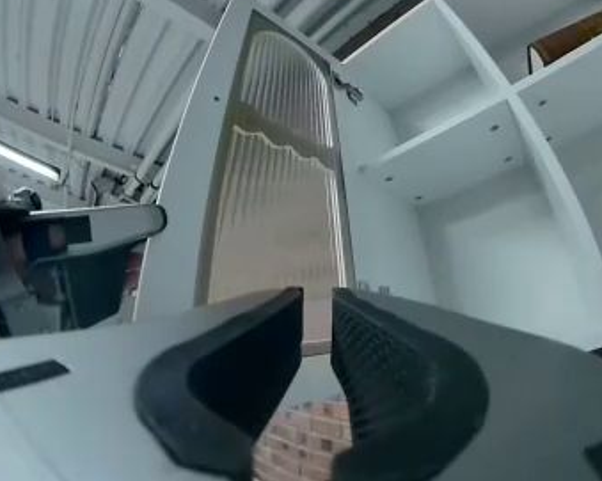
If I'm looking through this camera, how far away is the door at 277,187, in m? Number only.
0.323
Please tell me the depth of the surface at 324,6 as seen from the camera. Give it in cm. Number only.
84.7
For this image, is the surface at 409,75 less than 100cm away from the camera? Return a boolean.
True
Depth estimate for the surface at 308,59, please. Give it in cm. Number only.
45.5
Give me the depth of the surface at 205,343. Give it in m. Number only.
0.074
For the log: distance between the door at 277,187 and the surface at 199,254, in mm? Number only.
128
